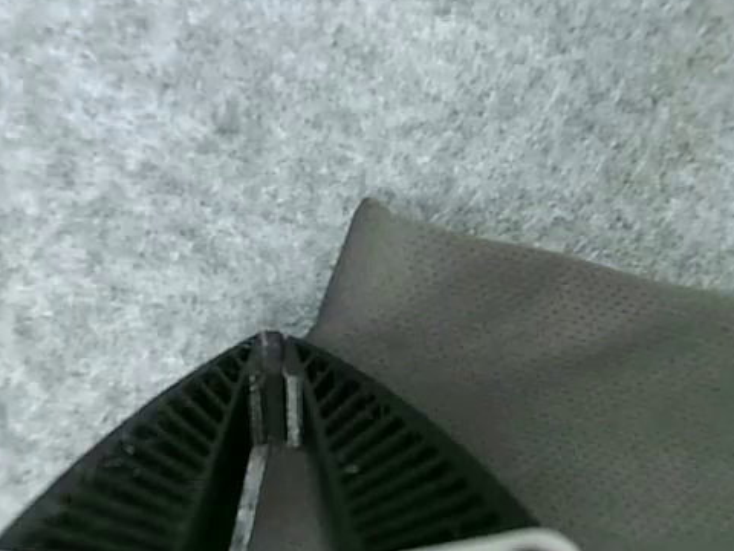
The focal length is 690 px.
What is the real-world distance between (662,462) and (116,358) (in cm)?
10.0

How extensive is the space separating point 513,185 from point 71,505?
8.3 centimetres

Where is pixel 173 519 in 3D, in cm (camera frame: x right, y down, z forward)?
(-2.3, 2.9, 8.4)

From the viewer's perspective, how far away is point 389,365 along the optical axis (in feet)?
0.402

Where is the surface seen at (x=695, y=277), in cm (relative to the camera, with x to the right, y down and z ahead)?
(5.8, 0.0, 13.0)

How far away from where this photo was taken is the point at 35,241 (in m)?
0.106

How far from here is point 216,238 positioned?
112mm

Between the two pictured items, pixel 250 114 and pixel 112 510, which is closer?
pixel 112 510

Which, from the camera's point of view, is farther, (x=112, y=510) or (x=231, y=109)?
(x=231, y=109)

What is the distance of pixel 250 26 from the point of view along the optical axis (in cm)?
10.6

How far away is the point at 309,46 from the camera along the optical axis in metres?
0.109

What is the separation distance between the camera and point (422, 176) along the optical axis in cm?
11.7

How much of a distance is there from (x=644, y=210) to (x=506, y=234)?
0.025 metres

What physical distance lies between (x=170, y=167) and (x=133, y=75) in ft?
0.050

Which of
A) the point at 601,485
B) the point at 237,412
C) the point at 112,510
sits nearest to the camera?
the point at 112,510

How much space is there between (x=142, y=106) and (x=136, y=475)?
0.055 meters

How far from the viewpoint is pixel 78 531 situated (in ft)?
0.258

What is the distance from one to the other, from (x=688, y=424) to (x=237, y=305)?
8.5 centimetres

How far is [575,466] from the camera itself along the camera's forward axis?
0.132m

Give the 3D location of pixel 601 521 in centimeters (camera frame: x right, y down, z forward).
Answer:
(4.3, 4.5, 13.6)

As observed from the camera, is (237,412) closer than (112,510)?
No

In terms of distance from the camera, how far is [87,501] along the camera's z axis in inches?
3.28

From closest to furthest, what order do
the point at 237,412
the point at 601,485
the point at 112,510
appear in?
the point at 112,510 → the point at 237,412 → the point at 601,485
